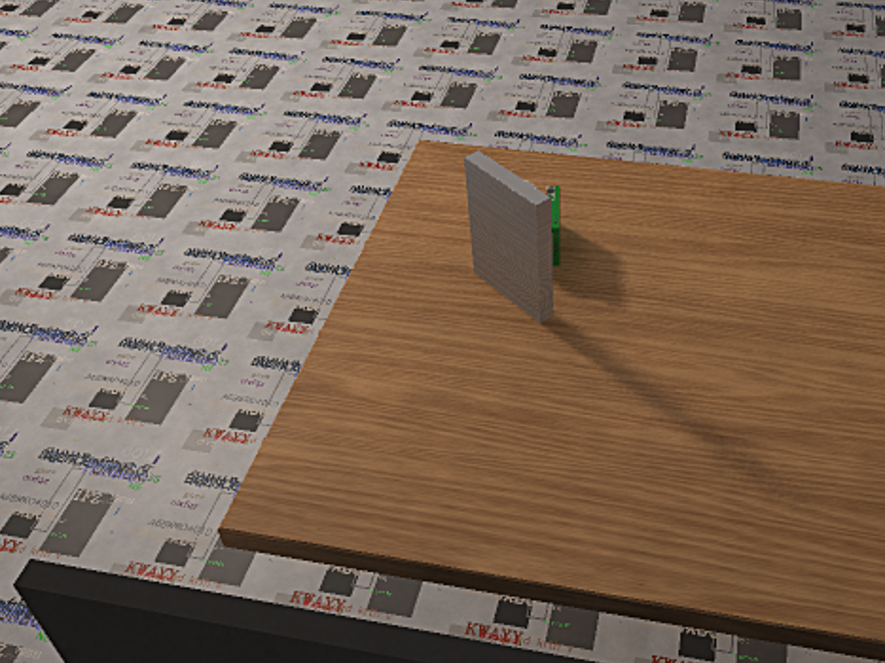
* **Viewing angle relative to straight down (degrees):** 45
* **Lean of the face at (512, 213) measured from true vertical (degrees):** 0
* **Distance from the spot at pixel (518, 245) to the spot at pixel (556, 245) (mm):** 101
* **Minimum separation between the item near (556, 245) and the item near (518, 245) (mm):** 49
